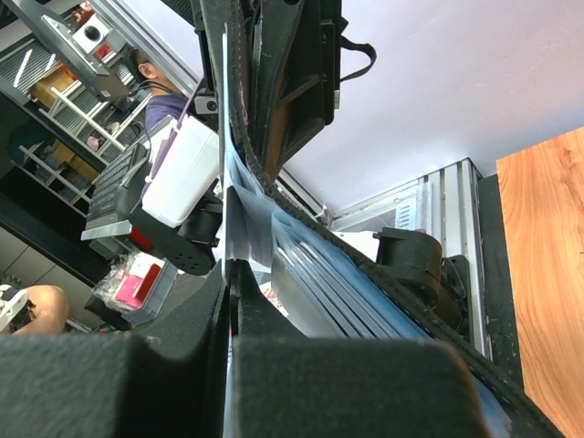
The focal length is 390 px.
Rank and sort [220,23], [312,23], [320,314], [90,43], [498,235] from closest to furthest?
1. [320,314]
2. [220,23]
3. [312,23]
4. [498,235]
5. [90,43]

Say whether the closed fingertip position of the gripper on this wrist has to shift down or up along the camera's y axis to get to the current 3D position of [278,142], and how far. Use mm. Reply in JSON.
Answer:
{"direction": "up", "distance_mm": 52}

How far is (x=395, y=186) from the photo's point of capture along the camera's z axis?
0.771 m

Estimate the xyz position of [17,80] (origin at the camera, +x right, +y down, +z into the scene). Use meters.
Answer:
(-2.861, -1.446, 3.782)

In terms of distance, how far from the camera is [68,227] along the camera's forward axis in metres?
4.107

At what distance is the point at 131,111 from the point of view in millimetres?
4330

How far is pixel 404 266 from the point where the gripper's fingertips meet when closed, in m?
0.309

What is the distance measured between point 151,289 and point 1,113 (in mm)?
2544

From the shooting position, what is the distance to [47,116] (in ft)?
12.634

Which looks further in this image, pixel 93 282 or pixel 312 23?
pixel 93 282

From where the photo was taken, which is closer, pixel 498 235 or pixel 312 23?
pixel 312 23

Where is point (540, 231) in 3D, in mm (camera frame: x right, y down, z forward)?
(302, 15, 513)

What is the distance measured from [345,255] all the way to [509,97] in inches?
24.19

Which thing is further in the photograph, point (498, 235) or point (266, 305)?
point (498, 235)

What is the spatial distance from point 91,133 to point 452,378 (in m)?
4.662

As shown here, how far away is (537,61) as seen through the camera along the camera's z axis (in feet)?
1.831

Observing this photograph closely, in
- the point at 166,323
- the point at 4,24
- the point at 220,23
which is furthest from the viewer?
the point at 4,24

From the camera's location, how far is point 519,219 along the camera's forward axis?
545mm

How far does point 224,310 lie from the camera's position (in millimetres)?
97

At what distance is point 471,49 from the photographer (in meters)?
0.566

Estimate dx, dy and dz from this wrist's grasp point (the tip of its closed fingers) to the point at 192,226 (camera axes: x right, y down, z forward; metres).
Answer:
(-0.104, -0.009, 0.342)

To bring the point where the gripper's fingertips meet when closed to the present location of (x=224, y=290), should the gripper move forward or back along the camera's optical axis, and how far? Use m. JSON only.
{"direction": "back", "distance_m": 0.041}

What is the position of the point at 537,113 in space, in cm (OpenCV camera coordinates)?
(35.5, -15.3, 60.7)

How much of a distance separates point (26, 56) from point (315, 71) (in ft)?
16.351

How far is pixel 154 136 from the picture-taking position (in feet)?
2.116

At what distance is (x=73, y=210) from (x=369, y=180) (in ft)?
14.380

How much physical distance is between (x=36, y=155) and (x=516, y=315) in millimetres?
4804
